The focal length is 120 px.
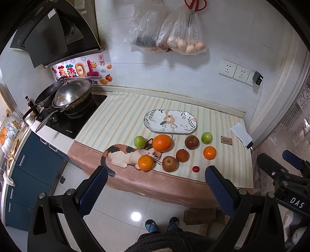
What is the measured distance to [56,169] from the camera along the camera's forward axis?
3.467ft

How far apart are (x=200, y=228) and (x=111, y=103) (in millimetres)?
1400

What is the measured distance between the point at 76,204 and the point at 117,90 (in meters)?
0.867

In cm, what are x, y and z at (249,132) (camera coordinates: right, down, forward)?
(61.5, 0.7, 60.4)

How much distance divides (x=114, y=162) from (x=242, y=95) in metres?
0.807

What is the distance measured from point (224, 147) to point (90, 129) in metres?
0.738

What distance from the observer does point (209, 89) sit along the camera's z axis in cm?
62.2

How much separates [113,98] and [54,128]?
49.1 centimetres

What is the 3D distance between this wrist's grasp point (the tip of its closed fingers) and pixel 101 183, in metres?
0.063

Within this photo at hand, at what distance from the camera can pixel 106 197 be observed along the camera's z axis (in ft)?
3.409

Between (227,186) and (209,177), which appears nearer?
(227,186)

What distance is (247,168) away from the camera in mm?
453

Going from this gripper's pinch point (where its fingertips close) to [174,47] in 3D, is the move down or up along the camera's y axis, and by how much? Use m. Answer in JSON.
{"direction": "up", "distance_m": 0.406}

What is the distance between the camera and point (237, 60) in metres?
0.422

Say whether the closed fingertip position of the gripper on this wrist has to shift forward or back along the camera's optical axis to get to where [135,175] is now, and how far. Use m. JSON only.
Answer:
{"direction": "forward", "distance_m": 0.332}

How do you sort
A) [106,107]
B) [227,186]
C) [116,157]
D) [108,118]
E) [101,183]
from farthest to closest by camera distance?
[106,107]
[108,118]
[116,157]
[101,183]
[227,186]

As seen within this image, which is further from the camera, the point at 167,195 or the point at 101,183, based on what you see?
the point at 167,195

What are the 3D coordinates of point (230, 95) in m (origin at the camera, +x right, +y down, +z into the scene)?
(0.461, -0.219, 0.599)

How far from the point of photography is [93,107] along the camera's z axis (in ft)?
2.381

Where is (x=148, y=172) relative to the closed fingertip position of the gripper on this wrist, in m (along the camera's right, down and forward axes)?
(-0.027, 0.135, 0.339)

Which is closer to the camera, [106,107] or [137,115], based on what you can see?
[137,115]

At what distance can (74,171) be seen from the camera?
120.0 cm

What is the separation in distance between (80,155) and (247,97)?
3.320 ft

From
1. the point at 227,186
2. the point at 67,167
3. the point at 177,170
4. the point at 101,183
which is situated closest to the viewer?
the point at 227,186

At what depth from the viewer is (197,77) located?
59.0cm

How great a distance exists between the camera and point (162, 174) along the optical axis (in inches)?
18.28

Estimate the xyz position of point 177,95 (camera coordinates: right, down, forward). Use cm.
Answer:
(13.7, -22.8, 72.3)
